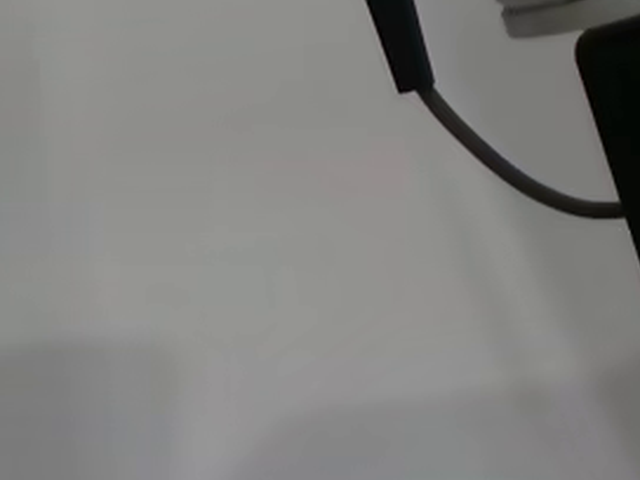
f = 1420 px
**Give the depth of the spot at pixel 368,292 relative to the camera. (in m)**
The spot at pixel 368,292 sits about 0.464 m away.

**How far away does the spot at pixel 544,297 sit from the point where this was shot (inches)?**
18.0 in or so.

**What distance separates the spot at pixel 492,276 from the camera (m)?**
0.466 m from the camera.

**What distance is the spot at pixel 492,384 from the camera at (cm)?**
Roughly 42.9 cm from the viewpoint.

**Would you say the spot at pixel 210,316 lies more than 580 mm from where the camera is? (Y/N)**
N

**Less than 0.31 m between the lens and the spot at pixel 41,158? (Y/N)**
N

